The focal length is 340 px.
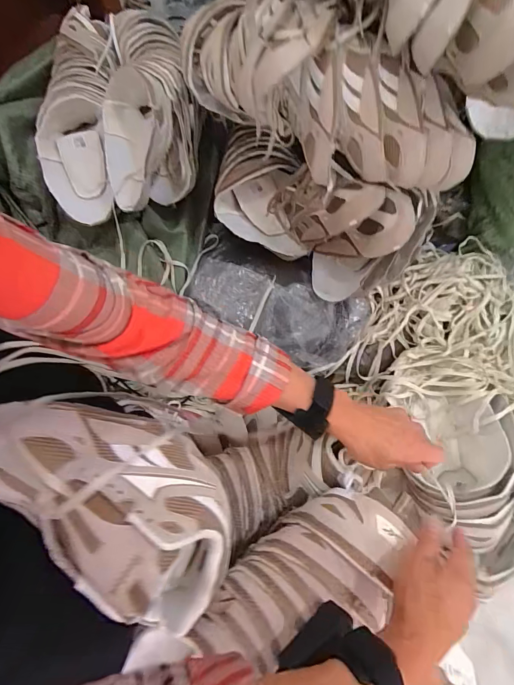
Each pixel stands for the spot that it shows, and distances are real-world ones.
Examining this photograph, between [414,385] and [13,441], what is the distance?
0.60m

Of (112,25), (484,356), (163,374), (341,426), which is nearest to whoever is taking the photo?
(163,374)

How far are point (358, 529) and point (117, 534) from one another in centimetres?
23.6

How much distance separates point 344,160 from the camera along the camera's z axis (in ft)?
1.75

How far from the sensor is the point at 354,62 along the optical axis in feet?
1.50

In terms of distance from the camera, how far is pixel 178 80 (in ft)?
1.94

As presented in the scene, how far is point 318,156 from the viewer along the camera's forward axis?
50.6cm

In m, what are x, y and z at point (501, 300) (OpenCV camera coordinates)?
(0.473, -0.081, 0.645)

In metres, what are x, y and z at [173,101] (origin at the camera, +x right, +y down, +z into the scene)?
(-0.143, -0.413, 0.572)

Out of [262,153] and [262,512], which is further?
[262,153]

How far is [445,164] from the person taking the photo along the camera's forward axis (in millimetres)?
505

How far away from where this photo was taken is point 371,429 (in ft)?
1.14

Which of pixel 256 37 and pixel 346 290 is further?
pixel 346 290

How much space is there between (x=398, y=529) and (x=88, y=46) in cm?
99.5

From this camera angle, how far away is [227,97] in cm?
55.5

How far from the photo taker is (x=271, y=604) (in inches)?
12.53

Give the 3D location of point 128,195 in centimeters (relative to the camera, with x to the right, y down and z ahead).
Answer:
(-24.5, -28.0, 63.8)

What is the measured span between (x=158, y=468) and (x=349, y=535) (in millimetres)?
208

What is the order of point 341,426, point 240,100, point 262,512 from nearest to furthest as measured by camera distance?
point 341,426
point 262,512
point 240,100

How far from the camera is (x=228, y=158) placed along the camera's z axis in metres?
0.67

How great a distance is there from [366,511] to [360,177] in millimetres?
482

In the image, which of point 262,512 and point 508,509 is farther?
point 508,509

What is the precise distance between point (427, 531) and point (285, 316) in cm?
41.0
